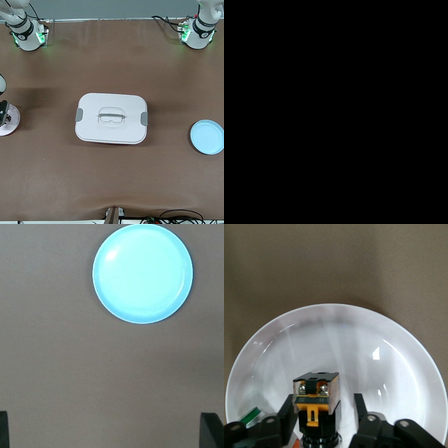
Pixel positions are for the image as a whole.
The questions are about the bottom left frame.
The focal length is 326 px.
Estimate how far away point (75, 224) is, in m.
0.62
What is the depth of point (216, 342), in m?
0.63
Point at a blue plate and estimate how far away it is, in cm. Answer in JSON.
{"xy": [143, 272], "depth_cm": 61.6}
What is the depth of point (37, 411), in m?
0.66
